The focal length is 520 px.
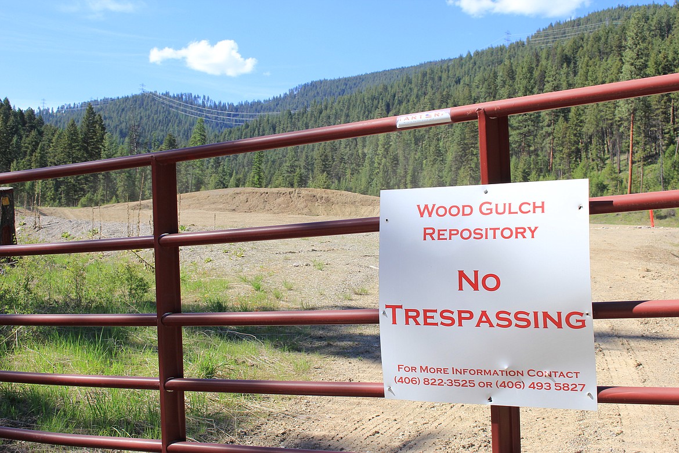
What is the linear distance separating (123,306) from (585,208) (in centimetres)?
658

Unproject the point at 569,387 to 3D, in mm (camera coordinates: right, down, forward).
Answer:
(696, 485, 1582)

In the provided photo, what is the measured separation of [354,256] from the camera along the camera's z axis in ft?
44.8

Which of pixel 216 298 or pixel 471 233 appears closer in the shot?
pixel 471 233

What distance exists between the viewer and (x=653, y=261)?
1262 centimetres

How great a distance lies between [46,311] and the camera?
266 inches

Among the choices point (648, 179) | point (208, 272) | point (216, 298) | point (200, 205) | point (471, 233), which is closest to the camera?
point (471, 233)

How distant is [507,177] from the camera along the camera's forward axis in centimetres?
174

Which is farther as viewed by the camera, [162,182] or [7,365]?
[7,365]

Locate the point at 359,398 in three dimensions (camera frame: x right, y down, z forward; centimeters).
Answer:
(17, 148, 450)

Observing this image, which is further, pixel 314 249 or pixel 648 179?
pixel 648 179

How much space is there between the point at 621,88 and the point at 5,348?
5676 millimetres

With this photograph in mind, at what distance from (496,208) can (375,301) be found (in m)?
6.82

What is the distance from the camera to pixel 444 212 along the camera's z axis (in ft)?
5.64

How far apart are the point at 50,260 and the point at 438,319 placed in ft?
28.8

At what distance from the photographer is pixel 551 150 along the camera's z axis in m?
70.4

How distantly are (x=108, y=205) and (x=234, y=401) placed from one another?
3654cm

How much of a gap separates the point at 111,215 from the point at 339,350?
28323 mm

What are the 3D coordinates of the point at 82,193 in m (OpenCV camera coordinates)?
(-24.09, -3.08, 49.09)

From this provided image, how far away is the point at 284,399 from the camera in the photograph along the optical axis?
4430 millimetres

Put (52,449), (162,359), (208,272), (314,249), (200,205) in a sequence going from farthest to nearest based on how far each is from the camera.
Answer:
(200,205) → (314,249) → (208,272) → (52,449) → (162,359)

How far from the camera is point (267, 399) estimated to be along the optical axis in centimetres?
436

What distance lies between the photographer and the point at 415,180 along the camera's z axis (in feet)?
226
